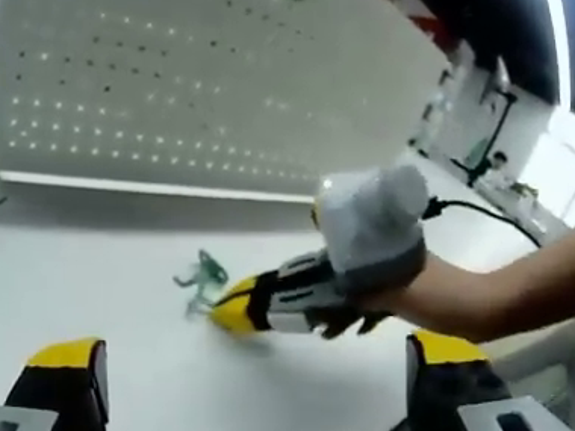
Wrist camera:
the surface at x=47, y=93 / the surface at x=23, y=201 distance: 0.12 meters.
the surface at x=264, y=210 depth value: 0.49 meters.
camera-to-surface at x=509, y=300 distance: 0.20 meters.
the surface at x=259, y=266 depth: 0.37 meters.
depth reading for the surface at x=47, y=93: 0.25 meters.
closer to viewer the surface at x=23, y=201 vs the surface at x=382, y=333: The surface at x=23, y=201.
the surface at x=487, y=230 depth value: 1.08 meters.
range the surface at x=487, y=230 to the surface at x=259, y=266: 1.09 meters.
